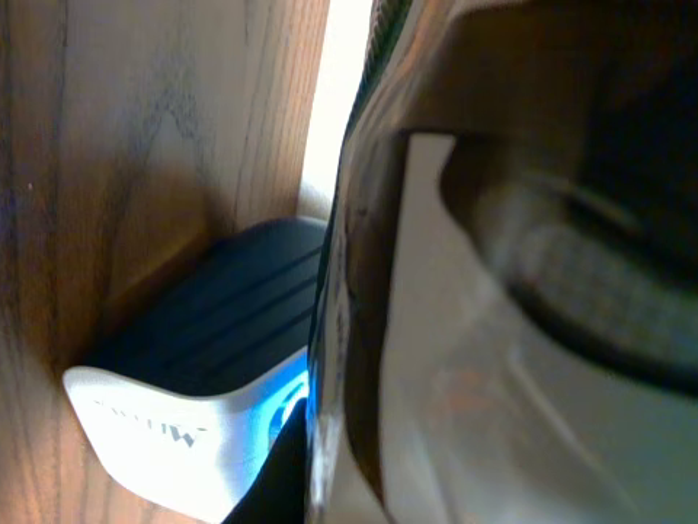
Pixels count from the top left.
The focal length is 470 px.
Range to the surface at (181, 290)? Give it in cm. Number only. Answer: 16.2
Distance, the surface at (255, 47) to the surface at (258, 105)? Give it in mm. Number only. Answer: 23
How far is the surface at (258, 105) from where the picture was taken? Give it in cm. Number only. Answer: 18.9
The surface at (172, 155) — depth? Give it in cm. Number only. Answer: 15.2
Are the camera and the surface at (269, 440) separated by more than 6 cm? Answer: yes
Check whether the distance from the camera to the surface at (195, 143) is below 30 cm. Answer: yes
